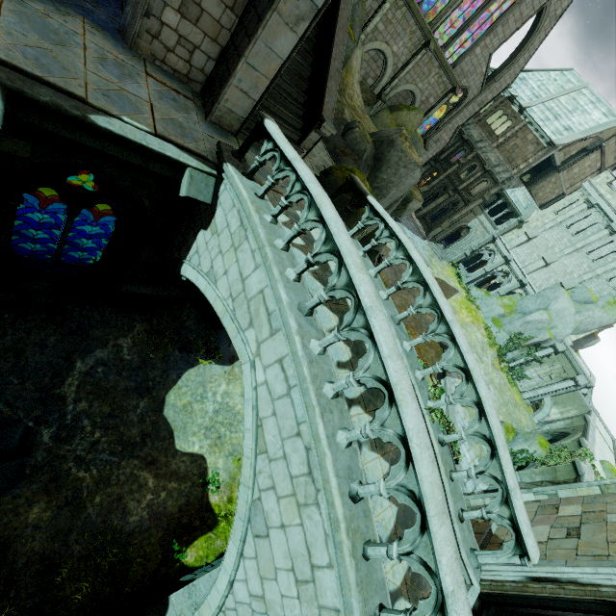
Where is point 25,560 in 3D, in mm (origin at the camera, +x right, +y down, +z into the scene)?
(-5851, 5233, 6379)

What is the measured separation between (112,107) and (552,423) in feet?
121

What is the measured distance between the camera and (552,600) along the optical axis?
474cm

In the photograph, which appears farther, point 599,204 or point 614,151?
point 614,151

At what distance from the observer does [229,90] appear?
269 inches

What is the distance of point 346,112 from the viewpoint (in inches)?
537

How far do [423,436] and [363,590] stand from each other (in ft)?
6.59

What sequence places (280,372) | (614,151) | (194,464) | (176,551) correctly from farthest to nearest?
1. (614,151)
2. (194,464)
3. (176,551)
4. (280,372)

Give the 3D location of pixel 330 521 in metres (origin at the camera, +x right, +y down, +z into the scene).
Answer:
(0.29, 2.74, 3.96)

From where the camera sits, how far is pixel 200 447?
966 cm

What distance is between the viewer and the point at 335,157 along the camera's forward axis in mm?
11875

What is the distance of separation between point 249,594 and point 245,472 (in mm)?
1872

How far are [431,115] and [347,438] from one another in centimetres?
3669

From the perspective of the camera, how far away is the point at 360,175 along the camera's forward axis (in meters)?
10.6

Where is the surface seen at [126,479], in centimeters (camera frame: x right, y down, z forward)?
(-479, 453, 812)

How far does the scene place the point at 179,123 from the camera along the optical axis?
21.0 feet

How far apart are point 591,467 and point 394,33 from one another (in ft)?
99.2

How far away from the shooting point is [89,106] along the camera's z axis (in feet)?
16.5

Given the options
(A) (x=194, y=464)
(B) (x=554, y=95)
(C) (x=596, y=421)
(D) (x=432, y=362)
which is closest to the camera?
(A) (x=194, y=464)

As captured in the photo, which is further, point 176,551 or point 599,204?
point 599,204

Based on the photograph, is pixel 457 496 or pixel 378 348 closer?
pixel 378 348

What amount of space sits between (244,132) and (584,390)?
3877 cm

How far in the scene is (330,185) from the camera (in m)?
9.95
